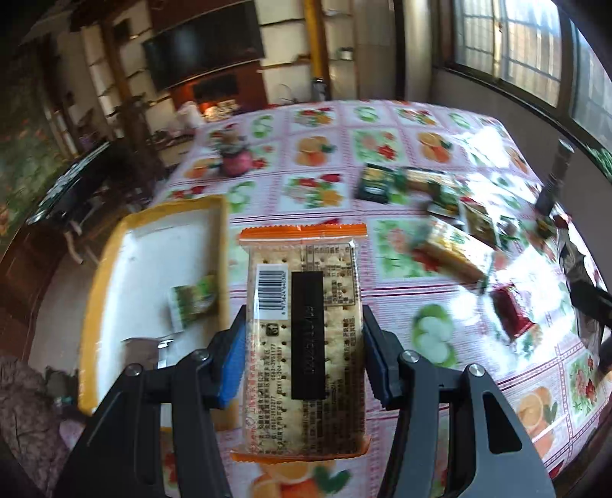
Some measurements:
Q1. For this image, determine the depth of point (264, 193). Answer in cm.
A1. It's roughly 37 centimeters from the lens.

Q2. Point (195, 166) is how far from the camera? Answer in cm.
A2. 47 centimeters from the camera.

Q3. is point (229, 104) closer than 90 centimeters to the camera
A3. no

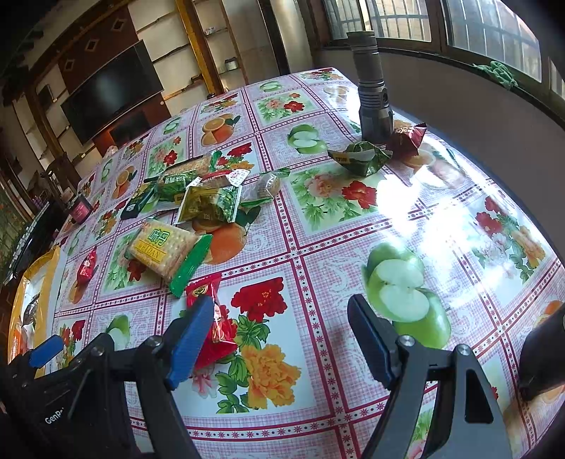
Q4. For this image, determine the depth of point (185, 188). Answer in cm.
A4. It's roughly 24 centimeters from the lens.

Q5. Point (417, 152) is how far from the camera? Answer in cm.
A5. 18 centimeters from the camera.

Q6. is point (391, 332) closer than 4 centimeters to the camera
A6. no

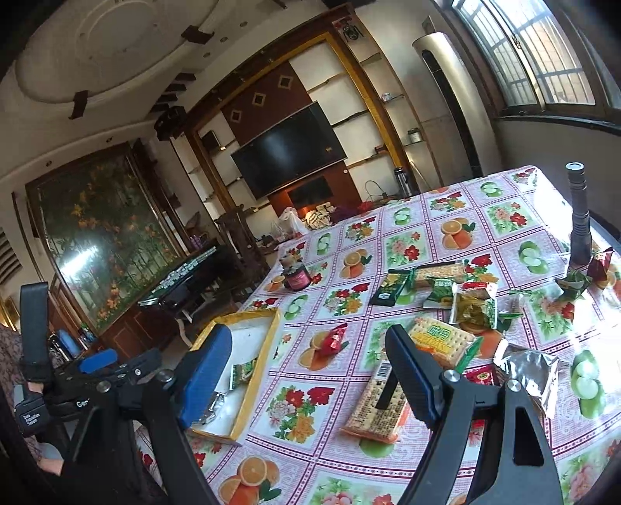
Q7. For this image, determine the depth of point (115, 316). Answer in cm.
A7. It's roughly 218 centimeters from the lens.

Q8. Point (183, 246) is how far from the camera? Answer in cm.
A8. 334 centimeters from the camera.

Q9. is point (165, 132) closer than 500 centimeters to the camera
A9. yes

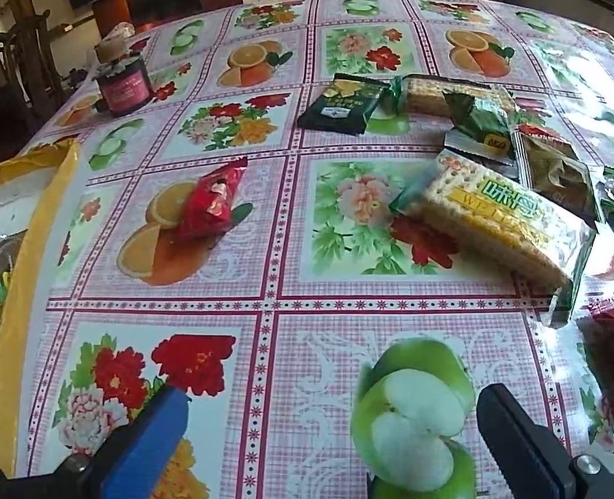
Q10. For this image, determine the depth of point (295, 325). Answer in cm.
A10. It's roughly 16 centimeters from the lens.

Q11. Point (500, 167) is how far from the camera? Answer in cm.
A11. 22 centimeters from the camera.

Q12. is point (273, 207) closer than 50 centimeters to the camera
A12. yes

